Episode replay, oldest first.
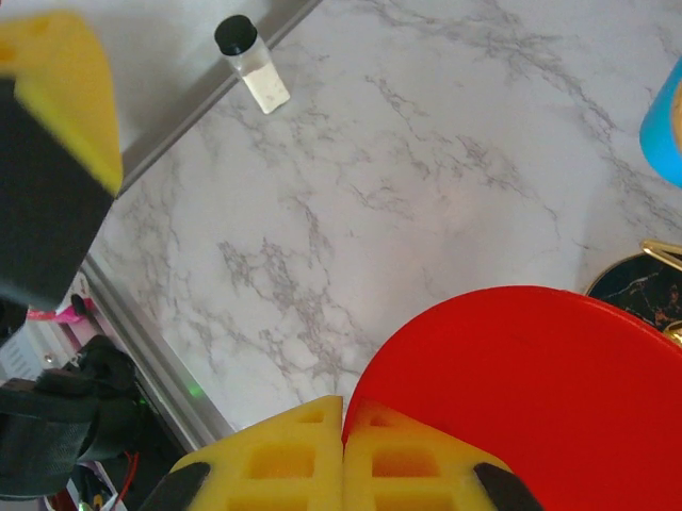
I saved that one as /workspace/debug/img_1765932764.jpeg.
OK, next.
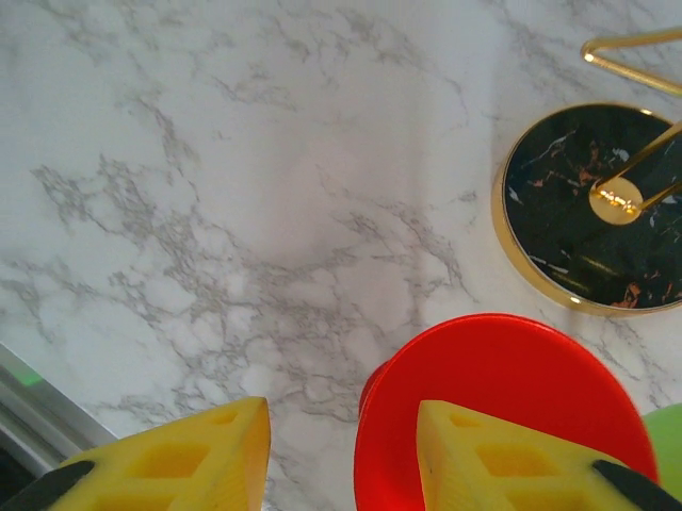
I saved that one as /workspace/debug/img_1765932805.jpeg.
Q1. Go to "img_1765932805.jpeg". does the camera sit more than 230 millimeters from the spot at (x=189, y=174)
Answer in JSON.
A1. {"answer": true}

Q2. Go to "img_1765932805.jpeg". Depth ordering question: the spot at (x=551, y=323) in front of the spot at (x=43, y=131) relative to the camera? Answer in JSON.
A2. {"answer": true}

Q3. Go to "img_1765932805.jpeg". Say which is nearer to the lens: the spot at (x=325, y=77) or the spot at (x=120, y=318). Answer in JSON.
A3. {"answer": "spot at (x=120, y=318)"}

